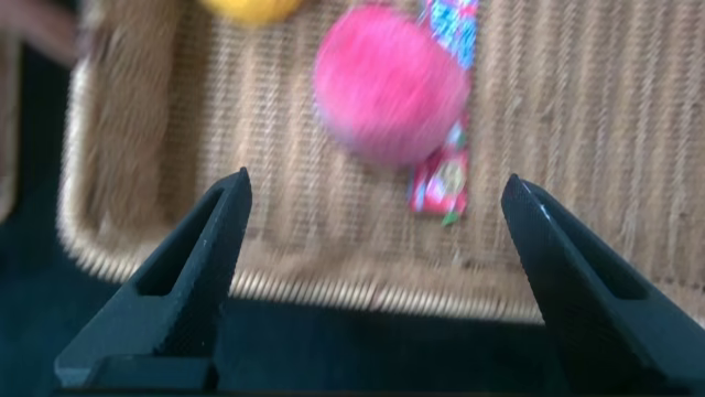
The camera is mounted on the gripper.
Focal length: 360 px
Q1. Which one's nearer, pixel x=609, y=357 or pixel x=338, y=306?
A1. pixel x=609, y=357

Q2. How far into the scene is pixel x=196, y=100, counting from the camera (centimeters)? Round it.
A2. 21

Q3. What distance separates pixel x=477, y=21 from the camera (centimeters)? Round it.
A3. 21

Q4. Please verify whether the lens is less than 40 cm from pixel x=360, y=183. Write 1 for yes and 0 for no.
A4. 1

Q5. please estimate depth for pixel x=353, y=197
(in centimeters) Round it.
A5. 21

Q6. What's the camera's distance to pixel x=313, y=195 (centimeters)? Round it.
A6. 21

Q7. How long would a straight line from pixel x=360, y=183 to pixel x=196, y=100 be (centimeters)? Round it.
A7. 11

